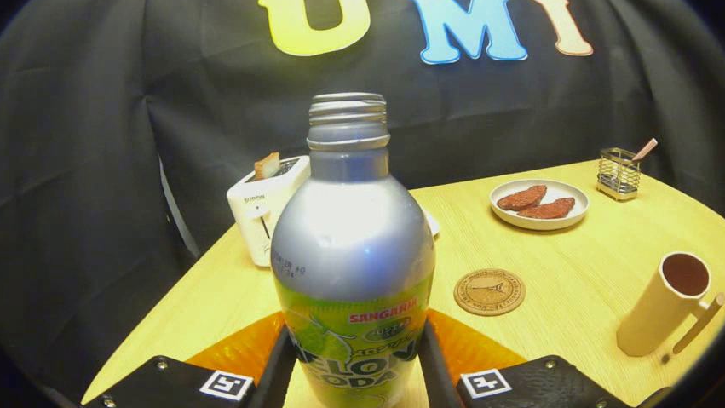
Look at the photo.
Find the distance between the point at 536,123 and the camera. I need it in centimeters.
68.4 cm
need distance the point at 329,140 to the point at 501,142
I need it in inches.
30.0 in
